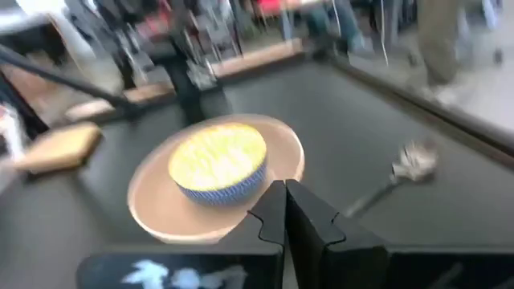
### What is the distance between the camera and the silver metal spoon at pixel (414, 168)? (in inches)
About 12.5 in.

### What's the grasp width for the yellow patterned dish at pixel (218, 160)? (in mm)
About 114 mm.

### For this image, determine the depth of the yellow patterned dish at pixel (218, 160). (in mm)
About 307 mm.

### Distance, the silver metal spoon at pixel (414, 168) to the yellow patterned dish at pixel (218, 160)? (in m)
About 0.239 m.

